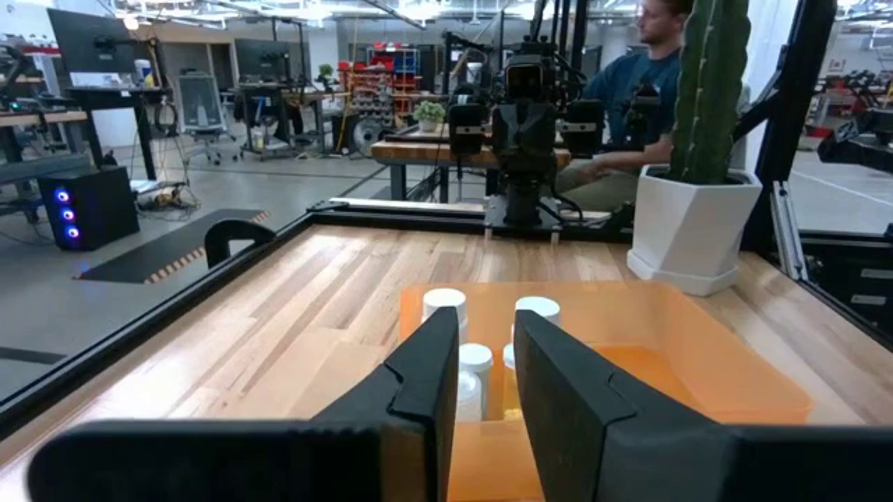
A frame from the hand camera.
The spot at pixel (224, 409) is 0.0 centimeters above the table.
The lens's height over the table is 24.6 centimeters.
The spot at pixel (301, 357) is 0.0 centimeters above the table.
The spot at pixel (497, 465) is 3.5 centimeters above the table.
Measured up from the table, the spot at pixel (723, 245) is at 6.7 centimeters.
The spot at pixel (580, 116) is 20.2 centimeters above the table.
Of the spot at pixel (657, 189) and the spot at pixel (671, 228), the spot at pixel (671, 228) is lower.
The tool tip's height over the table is 18.9 centimeters.
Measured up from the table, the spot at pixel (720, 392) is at 2.7 centimeters.
